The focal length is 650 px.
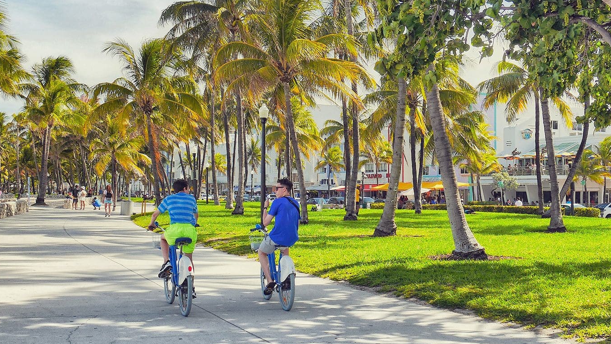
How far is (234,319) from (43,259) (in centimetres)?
730

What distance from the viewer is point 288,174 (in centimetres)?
2871

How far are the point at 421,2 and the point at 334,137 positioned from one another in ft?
157

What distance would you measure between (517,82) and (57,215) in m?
24.6

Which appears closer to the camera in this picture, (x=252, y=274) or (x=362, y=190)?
(x=252, y=274)

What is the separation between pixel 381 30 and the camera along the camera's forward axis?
24.0 feet

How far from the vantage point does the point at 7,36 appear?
28507 mm

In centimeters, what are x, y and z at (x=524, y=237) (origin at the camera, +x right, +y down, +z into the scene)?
(656, 195, 1941)

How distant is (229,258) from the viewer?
13921mm

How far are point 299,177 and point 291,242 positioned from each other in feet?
54.0

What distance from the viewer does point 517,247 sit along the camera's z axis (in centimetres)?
1582

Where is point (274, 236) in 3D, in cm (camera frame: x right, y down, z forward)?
(-37, 78, 777)

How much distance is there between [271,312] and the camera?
7759 mm

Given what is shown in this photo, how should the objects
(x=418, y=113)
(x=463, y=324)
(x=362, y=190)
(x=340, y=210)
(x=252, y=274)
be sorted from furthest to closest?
(x=362, y=190) → (x=340, y=210) → (x=418, y=113) → (x=252, y=274) → (x=463, y=324)

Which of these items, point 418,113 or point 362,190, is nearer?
point 418,113

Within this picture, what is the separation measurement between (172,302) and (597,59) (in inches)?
283

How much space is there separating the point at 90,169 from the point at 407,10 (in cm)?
7206

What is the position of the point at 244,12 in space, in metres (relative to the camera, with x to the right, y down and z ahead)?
(-2.88, -7.56, 30.37)

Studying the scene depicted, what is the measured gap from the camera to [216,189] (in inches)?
2168

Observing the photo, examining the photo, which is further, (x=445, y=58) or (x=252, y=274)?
(x=252, y=274)

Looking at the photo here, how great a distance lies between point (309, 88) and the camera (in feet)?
81.5

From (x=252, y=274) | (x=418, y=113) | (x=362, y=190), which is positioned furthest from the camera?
(x=362, y=190)

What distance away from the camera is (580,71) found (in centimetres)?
1152
